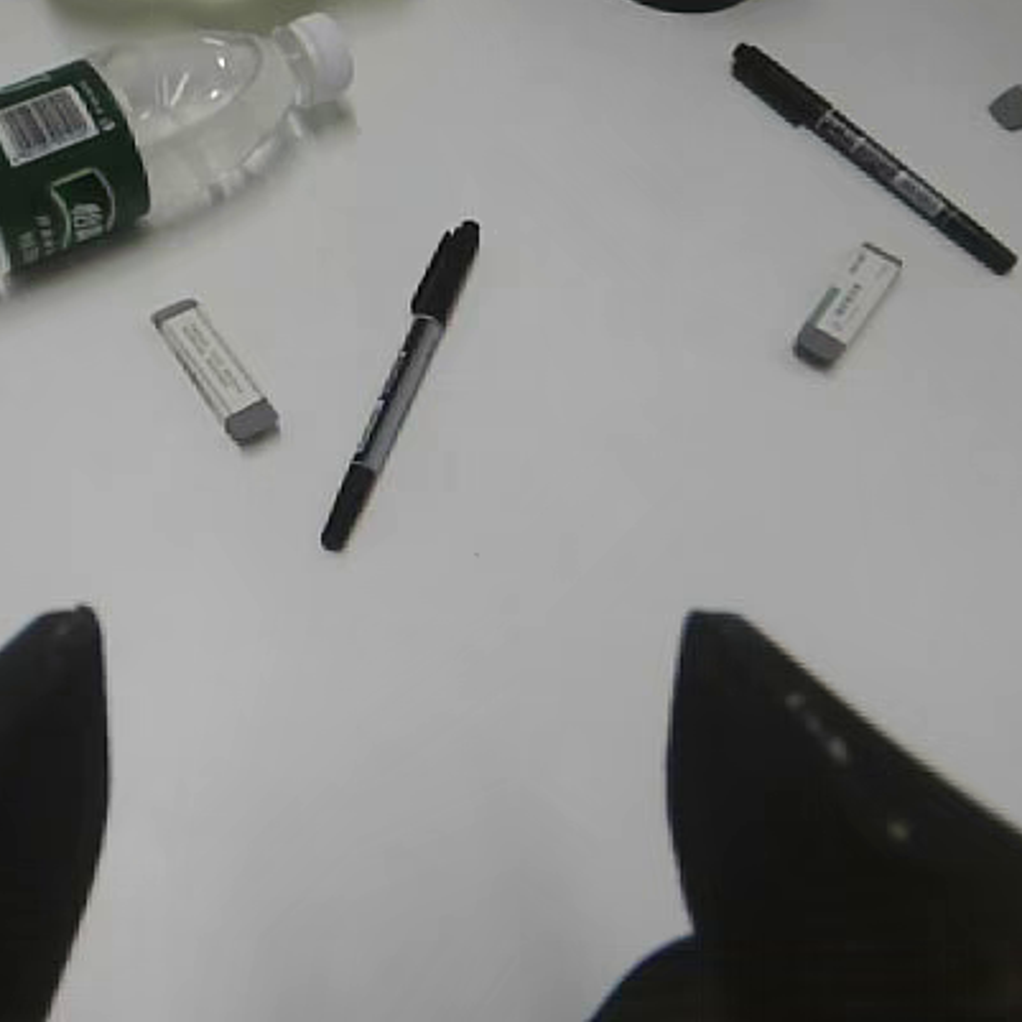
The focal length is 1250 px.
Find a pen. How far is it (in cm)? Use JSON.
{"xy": [755, 67], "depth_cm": 51.0}
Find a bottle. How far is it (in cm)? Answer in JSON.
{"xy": [26, 174], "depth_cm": 41.0}
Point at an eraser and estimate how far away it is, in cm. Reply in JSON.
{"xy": [235, 398], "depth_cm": 40.8}
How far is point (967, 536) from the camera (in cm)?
40.0
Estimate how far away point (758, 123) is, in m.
0.504
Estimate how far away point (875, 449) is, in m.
0.417
